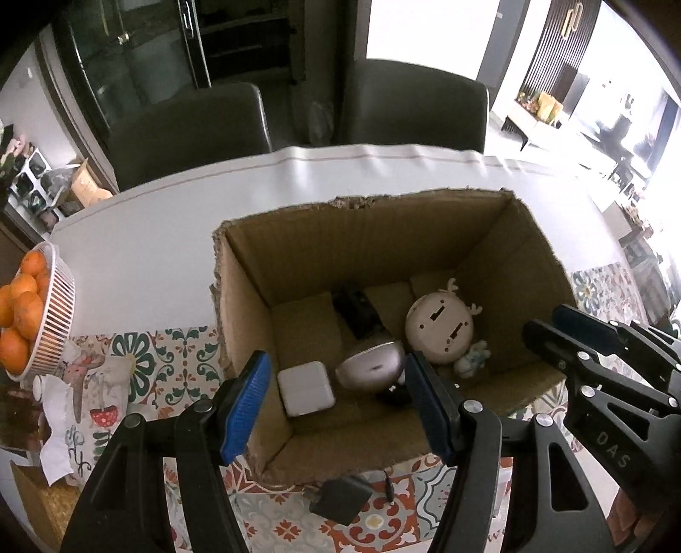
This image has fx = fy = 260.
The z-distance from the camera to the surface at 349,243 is 0.195 metres.
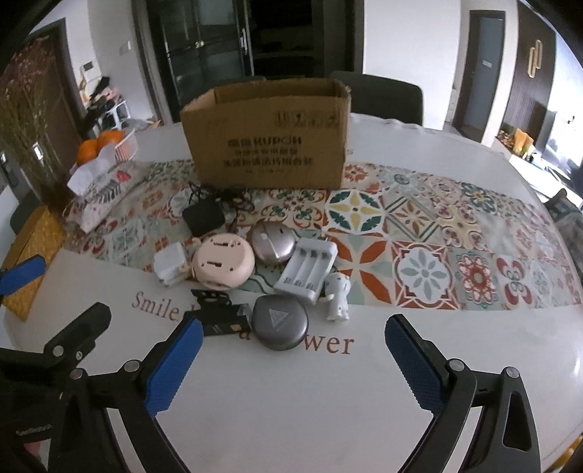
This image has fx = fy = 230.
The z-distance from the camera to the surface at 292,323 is 0.197 metres.
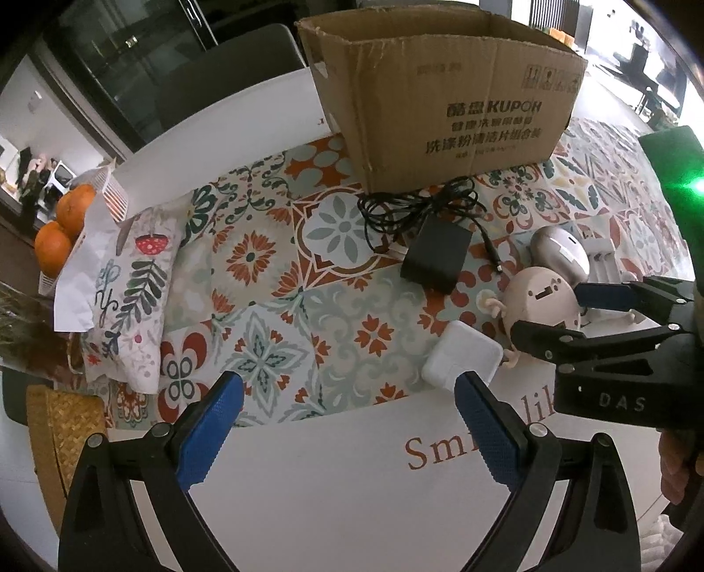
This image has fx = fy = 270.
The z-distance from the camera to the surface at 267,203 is 0.262 metres.
